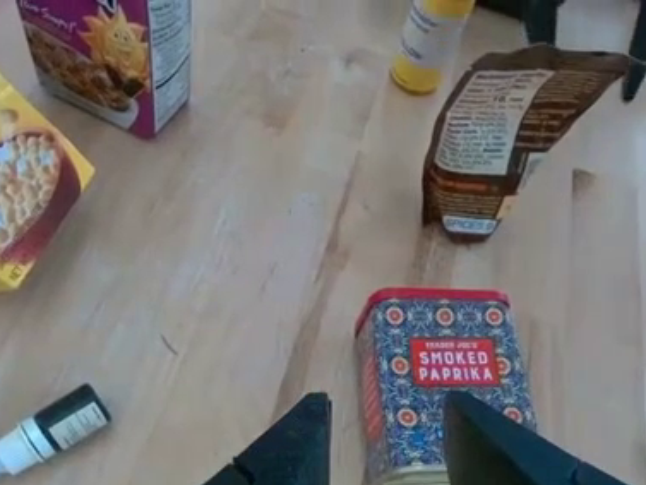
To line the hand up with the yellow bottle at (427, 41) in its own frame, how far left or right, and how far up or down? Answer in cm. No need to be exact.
5 cm to the right; 10 cm up.

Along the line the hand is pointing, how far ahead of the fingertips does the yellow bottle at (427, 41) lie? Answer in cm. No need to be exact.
28 cm.

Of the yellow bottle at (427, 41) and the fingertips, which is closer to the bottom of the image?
The fingertips.

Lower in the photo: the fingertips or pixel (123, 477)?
Pixel (123, 477).

